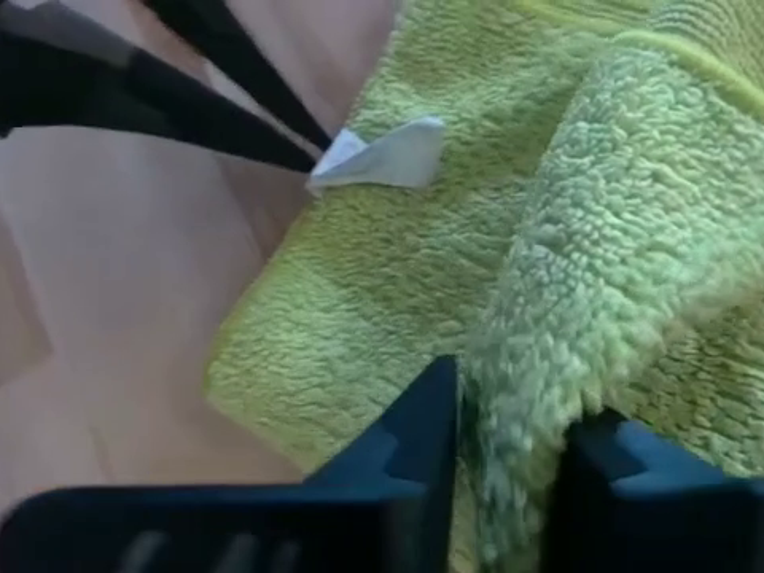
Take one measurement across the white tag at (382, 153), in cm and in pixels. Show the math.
Physical size ≈ 3.6 cm
Endpoints: (322, 158), (441, 150)
Size in the image = √((441 - 322)² + (158 - 150)²) = 119 px
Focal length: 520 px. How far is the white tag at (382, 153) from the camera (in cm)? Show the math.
Depth = focal length · physical size / size in the image = 520 · 3.6 / 119 = 15.7 cm
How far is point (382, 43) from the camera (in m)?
0.16
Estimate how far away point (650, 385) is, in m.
0.11
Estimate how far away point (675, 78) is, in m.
0.10
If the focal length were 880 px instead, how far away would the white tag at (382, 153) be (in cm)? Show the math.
Depth = focal length · physical size / size in the image = 880 · 3.6 / 119 = 26.6 cm
